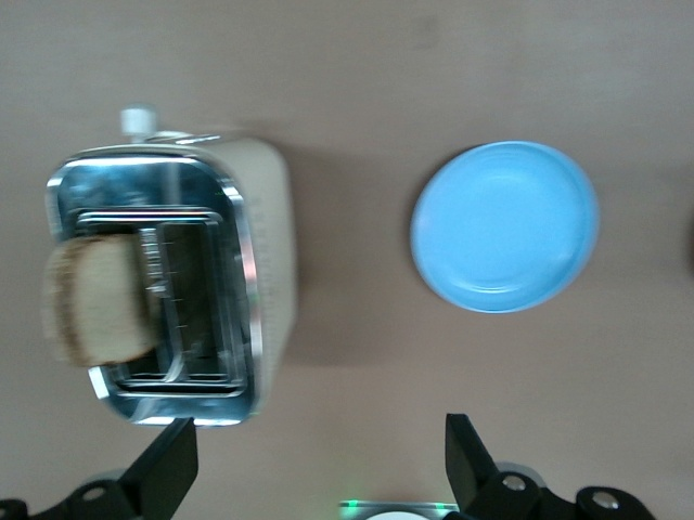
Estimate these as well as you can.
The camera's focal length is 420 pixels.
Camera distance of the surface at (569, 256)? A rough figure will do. 48 cm
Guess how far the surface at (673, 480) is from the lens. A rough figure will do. 61 cm
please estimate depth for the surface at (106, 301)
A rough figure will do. 31 cm
